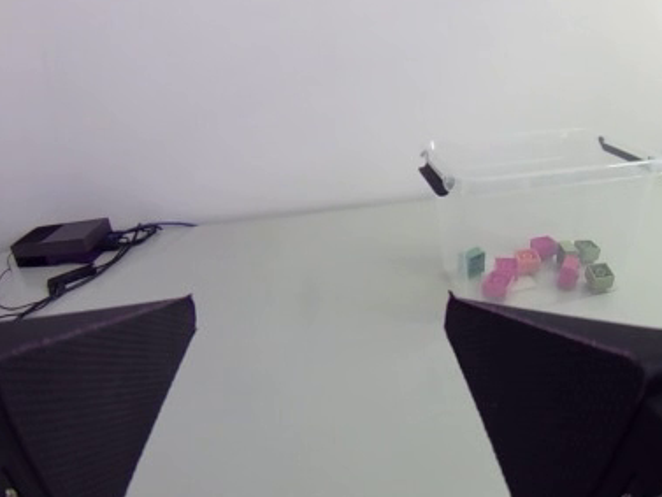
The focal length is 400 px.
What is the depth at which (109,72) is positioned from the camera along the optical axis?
0.68 metres

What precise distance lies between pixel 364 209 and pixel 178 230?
1.312ft

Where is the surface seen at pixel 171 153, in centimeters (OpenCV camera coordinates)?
(-33.4, -19.3, 76.7)

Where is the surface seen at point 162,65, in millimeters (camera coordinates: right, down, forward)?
(-338, -358, 683)

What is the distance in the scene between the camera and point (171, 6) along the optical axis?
62.8 cm

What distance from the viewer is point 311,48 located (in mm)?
676

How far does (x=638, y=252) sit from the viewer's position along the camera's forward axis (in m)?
0.49

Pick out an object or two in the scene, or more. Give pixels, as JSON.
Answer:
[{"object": "container", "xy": [529, 164]}]

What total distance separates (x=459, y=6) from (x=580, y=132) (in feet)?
1.16

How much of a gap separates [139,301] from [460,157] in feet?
1.70

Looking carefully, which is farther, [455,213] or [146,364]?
[455,213]

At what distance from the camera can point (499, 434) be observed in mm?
79

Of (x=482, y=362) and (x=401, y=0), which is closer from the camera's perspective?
(x=482, y=362)

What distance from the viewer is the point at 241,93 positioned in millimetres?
714

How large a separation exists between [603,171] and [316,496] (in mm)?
402

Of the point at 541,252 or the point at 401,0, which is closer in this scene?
the point at 541,252

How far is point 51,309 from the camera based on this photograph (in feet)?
1.80

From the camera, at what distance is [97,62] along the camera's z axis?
0.67 meters
